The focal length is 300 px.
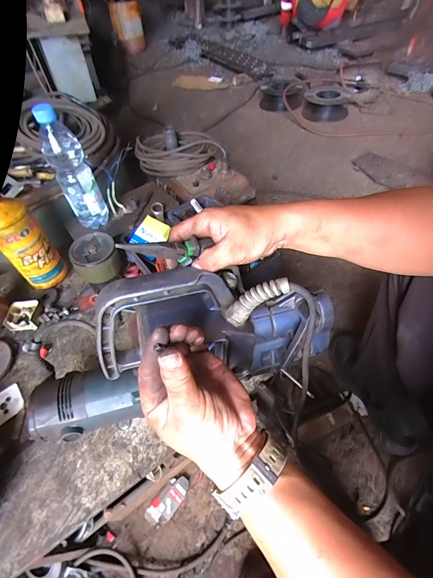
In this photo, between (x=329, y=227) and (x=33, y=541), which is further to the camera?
(x=33, y=541)

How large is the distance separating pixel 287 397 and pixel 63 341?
533 millimetres

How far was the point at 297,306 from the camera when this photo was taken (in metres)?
0.41

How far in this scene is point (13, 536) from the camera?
1.309 ft

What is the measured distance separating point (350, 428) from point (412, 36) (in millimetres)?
2587

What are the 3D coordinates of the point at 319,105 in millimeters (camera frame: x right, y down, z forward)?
(549, -974, 1591)

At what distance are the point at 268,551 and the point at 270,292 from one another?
0.23 m

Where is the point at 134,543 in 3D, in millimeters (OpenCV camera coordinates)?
(-170, 526, 616)

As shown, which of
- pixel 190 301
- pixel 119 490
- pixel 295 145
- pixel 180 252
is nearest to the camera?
pixel 180 252

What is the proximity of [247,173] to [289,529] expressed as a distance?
134.8 centimetres

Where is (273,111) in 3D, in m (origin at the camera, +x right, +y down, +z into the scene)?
(0.329, -1.025, 1.722)

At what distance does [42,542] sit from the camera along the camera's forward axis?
1.289ft

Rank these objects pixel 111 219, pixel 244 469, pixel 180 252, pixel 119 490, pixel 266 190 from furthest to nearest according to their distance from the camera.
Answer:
pixel 266 190 → pixel 111 219 → pixel 119 490 → pixel 180 252 → pixel 244 469

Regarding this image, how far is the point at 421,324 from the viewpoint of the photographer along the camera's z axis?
43.3 centimetres

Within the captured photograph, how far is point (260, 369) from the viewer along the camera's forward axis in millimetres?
429

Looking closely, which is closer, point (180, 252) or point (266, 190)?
point (180, 252)

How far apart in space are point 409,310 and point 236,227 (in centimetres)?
31.0

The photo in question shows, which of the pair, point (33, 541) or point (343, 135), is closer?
point (33, 541)

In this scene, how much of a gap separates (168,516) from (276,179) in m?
1.26

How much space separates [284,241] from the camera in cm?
35.6

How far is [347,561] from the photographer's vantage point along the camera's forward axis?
22.1 cm

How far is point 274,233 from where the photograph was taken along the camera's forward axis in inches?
13.11

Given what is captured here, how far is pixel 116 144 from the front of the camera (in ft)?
2.60
